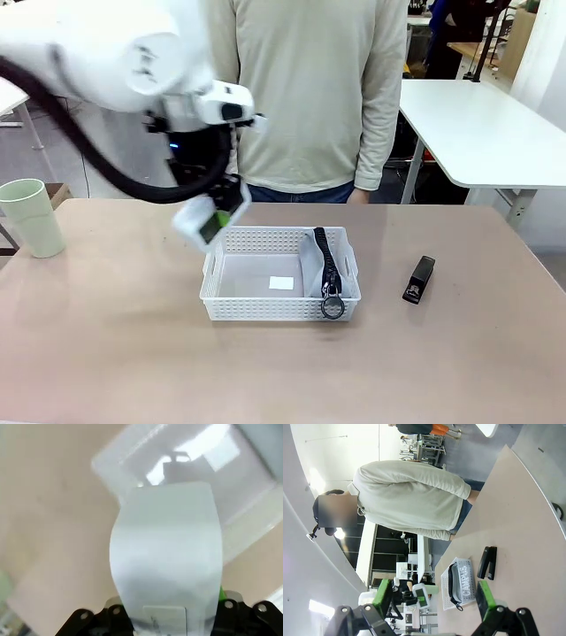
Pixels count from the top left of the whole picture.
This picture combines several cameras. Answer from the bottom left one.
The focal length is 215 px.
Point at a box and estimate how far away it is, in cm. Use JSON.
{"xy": [167, 550], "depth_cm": 7.9}
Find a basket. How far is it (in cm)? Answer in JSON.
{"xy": [145, 454], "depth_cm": 31.9}
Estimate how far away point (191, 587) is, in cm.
8.4
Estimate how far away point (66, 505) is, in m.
0.35
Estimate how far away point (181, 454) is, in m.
0.32
